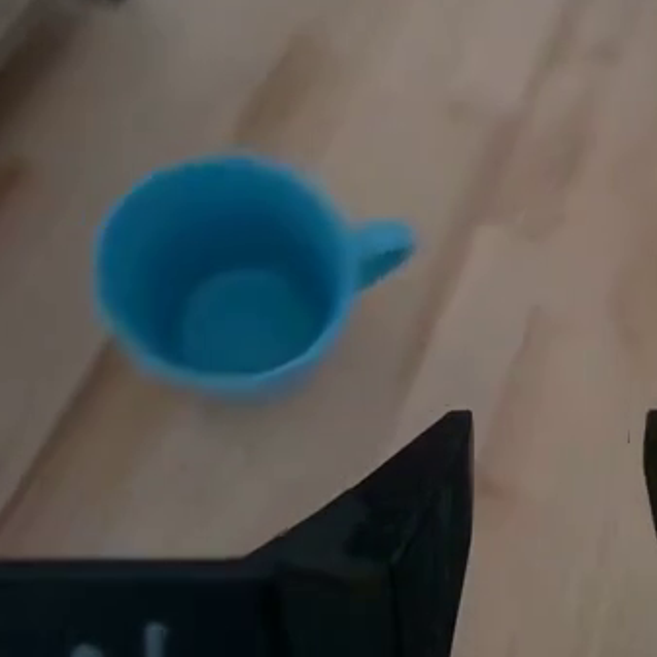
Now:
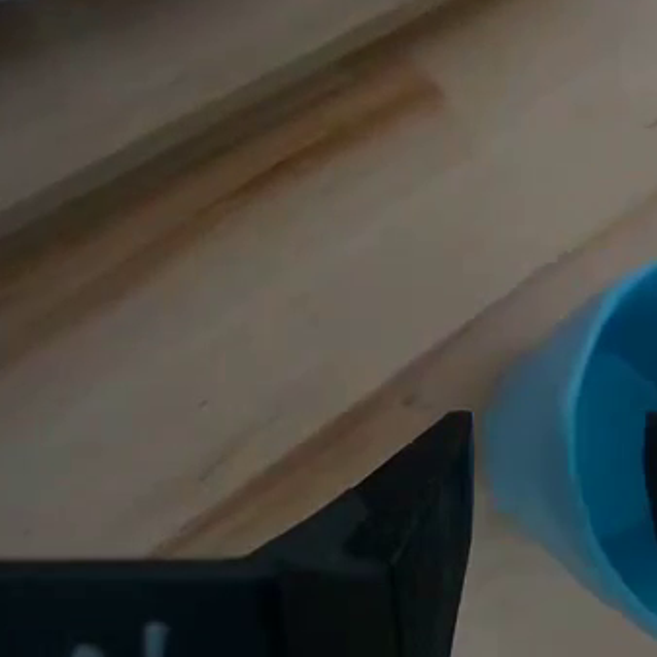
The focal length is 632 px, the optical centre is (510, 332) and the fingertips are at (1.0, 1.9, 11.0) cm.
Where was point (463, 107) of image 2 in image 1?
[49, 168]
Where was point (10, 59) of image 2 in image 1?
out of view
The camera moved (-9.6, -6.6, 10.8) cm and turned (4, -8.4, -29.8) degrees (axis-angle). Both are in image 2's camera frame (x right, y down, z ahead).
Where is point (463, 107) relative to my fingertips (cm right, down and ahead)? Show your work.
Match in image 1: (49, 168)
Lens distortion: small
Without the rotation = (49, 168) rotated by (-4, 8.4, 29.8) degrees = (297, 60)
Parallax in x = 297 - 463 = -166 px
Pixels from centre = 297 - 510 = -213 px
Depth = (focal length * move right - pixels from centre * move ahead) / parallax = (632 * (-9.6) - (-213) * 10.8) / (-166) = (-6067.2 - (-2300.4)) / (-166) = -3766.8 / (-166) = 22.7 cm
Right of the camera = (x - centre x) * depth / focal length = (463 - 510) * 22.7 / 632 = -1.7 cm
Down from the camera = (y - centre y) * depth / focal length = (107 - 332) * 22.7 / 632 = -8.1 cm
From the fingertips = (right, down, depth) - fingertips = (-1.7, -8.1, 22.7) - (1.0, 1.9, 11.0) = (-2.7, -10.0, 11.7) cm
Is that point where the fingertips would close? no
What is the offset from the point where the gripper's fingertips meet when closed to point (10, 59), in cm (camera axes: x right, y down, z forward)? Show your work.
Match in image 1: out of view, so can't triangulate
Estimated depth ≈ 14.2 cm
Right of the camera ≈ -11.4 cm
Down from the camera ≈ -6.2 cm
From the fingertips = (right, down, depth) - fingertips = (-11.4, -6.2, 14.2) - (1.0, 1.9, 11.0) = (-12.4, -8.1, 3.2) cm
Is that point where the fingertips would close? no
